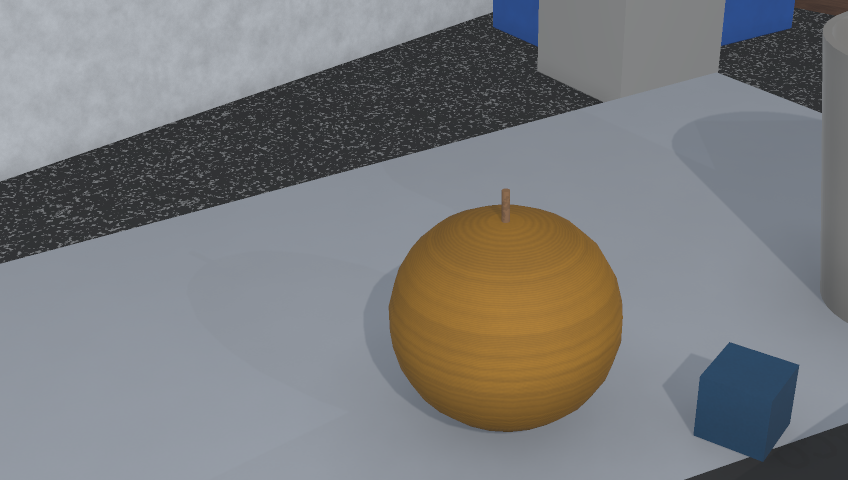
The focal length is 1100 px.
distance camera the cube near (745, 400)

323 millimeters

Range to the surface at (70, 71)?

2735 millimeters

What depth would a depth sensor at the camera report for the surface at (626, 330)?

394 millimeters

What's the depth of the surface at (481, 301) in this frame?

308 millimeters

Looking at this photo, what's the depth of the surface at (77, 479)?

331 millimeters

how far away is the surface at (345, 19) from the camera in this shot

3339 millimeters

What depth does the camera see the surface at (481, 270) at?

312 millimeters

